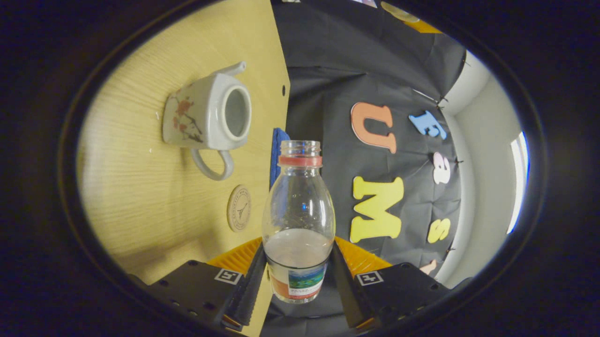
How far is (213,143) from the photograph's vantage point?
0.08m

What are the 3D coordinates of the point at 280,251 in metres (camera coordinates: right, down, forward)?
(-0.017, 0.070, 0.101)

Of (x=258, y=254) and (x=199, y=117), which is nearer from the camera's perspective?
(x=199, y=117)

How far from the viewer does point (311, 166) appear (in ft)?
0.36

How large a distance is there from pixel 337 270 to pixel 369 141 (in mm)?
807

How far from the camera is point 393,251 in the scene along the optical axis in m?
0.62

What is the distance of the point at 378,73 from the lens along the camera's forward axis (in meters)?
0.79

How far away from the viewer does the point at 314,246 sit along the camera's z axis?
10.1 centimetres

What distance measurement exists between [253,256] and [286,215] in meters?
0.05

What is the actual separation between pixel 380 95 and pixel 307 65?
22.20 inches

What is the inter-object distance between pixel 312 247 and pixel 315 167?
70 millimetres

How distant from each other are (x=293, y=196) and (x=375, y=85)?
1197mm

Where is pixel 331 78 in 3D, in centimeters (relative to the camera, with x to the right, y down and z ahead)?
(20.0, -72.3, 82.1)

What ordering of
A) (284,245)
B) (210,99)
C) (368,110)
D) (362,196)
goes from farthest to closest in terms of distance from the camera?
1. (368,110)
2. (362,196)
3. (284,245)
4. (210,99)

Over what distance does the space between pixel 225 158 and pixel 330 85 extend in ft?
3.19

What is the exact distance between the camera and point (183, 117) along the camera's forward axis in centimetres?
7.2

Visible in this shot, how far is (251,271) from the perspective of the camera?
75mm

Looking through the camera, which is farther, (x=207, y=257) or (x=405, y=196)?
(x=405, y=196)

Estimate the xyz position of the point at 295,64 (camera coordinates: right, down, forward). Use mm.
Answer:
(-44, -807, 747)

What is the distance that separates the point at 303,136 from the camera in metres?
0.74

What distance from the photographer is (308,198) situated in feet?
0.35

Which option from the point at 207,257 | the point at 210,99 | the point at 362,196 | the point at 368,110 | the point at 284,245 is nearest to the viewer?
the point at 210,99

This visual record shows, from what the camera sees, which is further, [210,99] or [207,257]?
[207,257]
